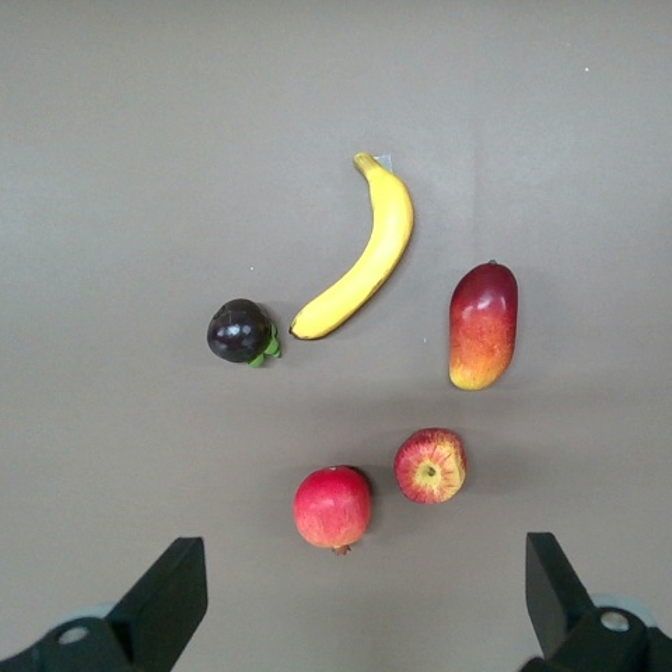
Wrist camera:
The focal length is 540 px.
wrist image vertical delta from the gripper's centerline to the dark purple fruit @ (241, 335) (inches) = 1.5 up
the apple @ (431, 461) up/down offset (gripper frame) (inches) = 3.1 down
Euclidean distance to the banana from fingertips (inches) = 14.5
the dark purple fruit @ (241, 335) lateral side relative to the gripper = left
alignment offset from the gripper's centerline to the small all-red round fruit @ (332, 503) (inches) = 2.3 left and 4.8 down
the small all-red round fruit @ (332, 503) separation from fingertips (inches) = 14.4
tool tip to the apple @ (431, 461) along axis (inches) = 13.2
